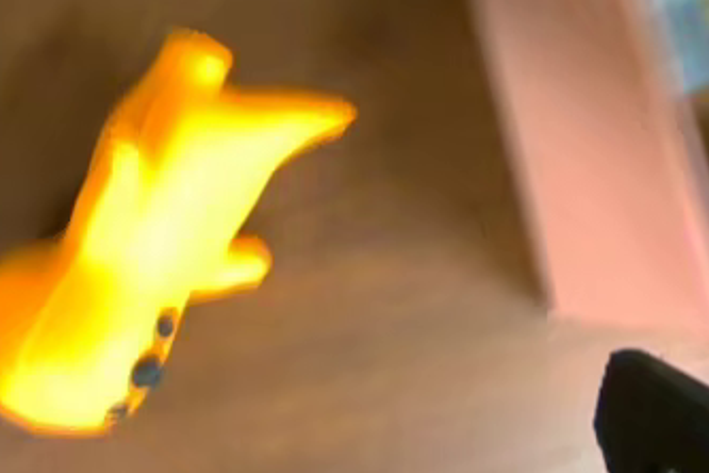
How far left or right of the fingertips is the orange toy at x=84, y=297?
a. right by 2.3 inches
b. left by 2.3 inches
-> b
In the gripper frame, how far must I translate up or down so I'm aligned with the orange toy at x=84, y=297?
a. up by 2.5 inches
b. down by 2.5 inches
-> b
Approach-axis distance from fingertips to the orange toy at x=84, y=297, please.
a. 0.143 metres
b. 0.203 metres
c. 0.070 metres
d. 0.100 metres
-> d
